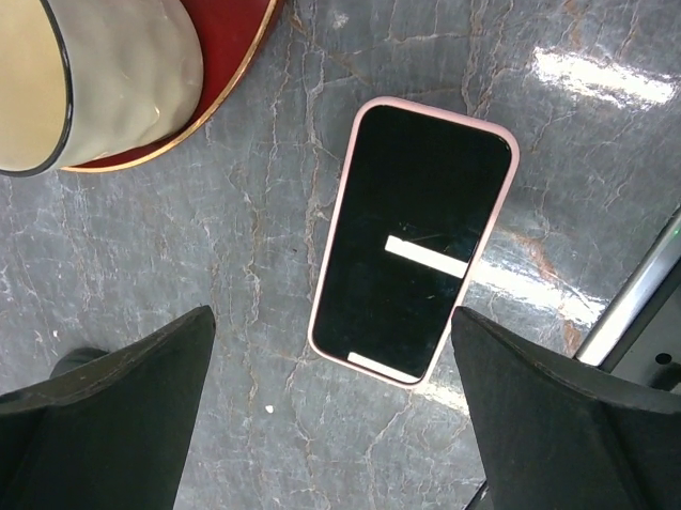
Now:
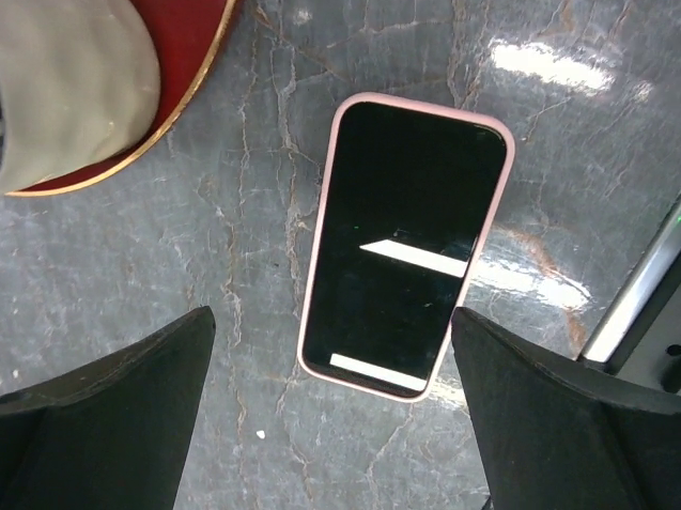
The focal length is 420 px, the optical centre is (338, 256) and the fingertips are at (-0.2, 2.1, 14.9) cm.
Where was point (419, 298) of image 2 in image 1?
[423, 291]
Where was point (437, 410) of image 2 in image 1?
[435, 399]
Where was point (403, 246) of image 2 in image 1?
[409, 244]
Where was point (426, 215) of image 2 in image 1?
[433, 213]
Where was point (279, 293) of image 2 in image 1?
[295, 277]
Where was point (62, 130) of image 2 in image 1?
[116, 116]
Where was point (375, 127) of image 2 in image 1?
[392, 129]
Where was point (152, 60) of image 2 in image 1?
[197, 58]
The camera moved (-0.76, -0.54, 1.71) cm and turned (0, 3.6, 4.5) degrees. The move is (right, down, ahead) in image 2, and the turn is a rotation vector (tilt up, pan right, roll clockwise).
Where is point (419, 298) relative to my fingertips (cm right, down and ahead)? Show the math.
Match in image 1: (423, 291)
Lens distortion: small
With the camera's turn undone = (423, 291) rotated by (0, -3.6, -4.5) degrees = (398, 285)
Disparity in x = 398 - 419 = -21 px
Pixels from centre = 398 - 338 = 60 px
Depth = (focal length · move right - pixels from centre · move ahead) / disparity = (420 · (-0.76) - 60 · 1.71) / (-21) = (-319.2 - 102.6) / (-21) = -421.8 / (-21) = 20.1 cm
Right of the camera = (x - centre x) · depth / focal length = (419 - 338) · 20.1 / 420 = 3.9 cm
Down from the camera = (y - centre y) · depth / focal length = (298 - 256) · 20.1 / 420 = 2.0 cm
From the fingertips = (right, down, depth) - fingertips = (3.9, 2.0, 20.1) - (-0.2, 2.1, 14.9) = (4.1, -0.1, 5.2) cm
Between the fingers? no
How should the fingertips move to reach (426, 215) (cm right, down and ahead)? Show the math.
Match in image 1: (433, 213)
Lens distortion: small
With the camera's turn undone = (433, 213) rotated by (0, -3.6, -4.5) degrees = (402, 207)
Disparity in x = 402 - 426 = -24 px
Pixels from centre = 402 - 338 = 64 px
Depth = (focal length · move right - pixels from centre · move ahead) / disparity = (420 · (-0.76) - 64 · 1.71) / (-24) = (-319.2 - 109.44) / (-24) = -428.64 / (-24) = 17.9 cm
Right of the camera = (x - centre x) · depth / focal length = (426 - 338) · 17.9 / 420 = 3.8 cm
Down from the camera = (y - centre y) · depth / focal length = (215 - 256) · 17.9 / 420 = -1.7 cm
From the fingertips = (right, down, depth) - fingertips = (3.8, -1.7, 17.9) - (-0.2, 2.1, 14.9) = (4.0, -3.8, 3.0) cm
Between the fingers? no
